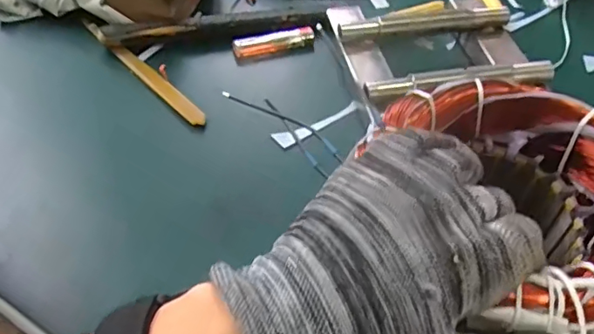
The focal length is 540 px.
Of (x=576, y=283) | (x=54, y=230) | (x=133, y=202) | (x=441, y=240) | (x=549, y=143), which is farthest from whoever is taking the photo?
(x=133, y=202)

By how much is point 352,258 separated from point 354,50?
377mm

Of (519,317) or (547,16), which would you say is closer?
(519,317)

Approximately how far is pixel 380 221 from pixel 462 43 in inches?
17.18

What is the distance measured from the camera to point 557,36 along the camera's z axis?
1.941 ft

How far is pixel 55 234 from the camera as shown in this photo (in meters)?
0.43

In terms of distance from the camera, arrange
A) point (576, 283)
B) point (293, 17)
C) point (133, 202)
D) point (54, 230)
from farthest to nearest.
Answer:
point (293, 17)
point (133, 202)
point (54, 230)
point (576, 283)

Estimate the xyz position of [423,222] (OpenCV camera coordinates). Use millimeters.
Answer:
(44, 19, 187)

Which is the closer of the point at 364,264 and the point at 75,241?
the point at 364,264

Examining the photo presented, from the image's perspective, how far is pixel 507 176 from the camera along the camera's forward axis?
300mm

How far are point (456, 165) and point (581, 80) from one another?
0.41m

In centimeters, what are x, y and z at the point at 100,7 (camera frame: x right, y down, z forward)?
(-21.1, -17.1, 57.6)

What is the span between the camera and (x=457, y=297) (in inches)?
7.19

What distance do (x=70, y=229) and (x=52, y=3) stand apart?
0.911 ft

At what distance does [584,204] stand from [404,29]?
307 mm

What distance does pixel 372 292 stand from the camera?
0.18 m

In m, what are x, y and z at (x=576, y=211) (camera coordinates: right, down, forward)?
(0.141, 0.022, 0.271)

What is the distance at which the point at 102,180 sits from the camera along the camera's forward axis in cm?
48.8

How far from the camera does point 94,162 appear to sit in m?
0.50

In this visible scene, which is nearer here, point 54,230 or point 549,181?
point 549,181

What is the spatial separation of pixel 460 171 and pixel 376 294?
0.06 m

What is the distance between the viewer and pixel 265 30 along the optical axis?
1.865 ft

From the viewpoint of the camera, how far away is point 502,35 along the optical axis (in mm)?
558
